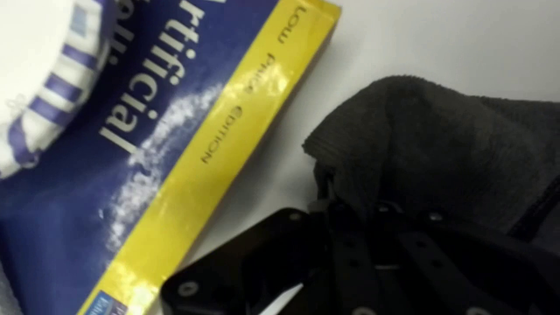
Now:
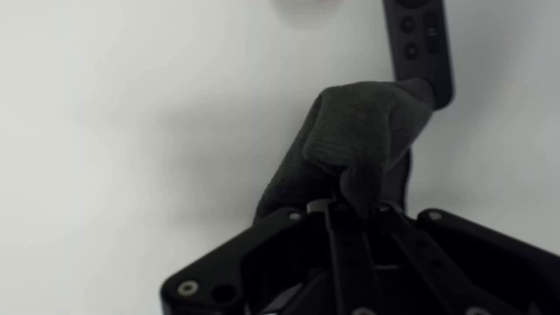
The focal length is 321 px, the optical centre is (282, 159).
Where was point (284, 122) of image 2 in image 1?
out of view
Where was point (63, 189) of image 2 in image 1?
out of view
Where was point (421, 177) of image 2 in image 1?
out of view
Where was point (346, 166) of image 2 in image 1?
moved
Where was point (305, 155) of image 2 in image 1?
moved
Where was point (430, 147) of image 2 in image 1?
out of view
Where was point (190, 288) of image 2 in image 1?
on the gripper
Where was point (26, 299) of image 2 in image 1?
out of view
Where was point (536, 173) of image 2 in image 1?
out of view
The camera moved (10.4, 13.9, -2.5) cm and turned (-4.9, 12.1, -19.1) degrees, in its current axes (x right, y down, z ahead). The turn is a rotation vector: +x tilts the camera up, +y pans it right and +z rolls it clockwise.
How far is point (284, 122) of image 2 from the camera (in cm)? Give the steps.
Same point in image 1: out of view, so can't triangulate
Depth by eye ≈ 24.2 cm
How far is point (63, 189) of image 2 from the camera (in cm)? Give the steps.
Same point in image 1: out of view, so can't triangulate
Depth by eye ≈ 22.2 cm
